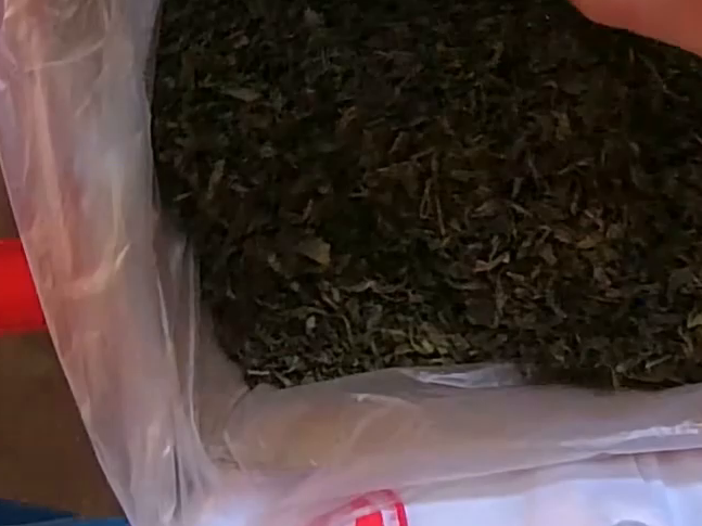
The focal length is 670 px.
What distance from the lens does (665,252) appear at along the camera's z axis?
0.575ft

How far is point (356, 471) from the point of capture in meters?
0.193

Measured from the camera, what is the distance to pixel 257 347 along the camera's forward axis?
0.850 feet

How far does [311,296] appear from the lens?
0.238m

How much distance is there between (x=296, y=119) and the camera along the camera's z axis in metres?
0.224

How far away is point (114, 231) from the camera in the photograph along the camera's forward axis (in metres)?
0.190

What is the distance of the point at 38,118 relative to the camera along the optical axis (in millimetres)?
192

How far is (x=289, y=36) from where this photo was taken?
22.6 centimetres

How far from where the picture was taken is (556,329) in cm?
21.1
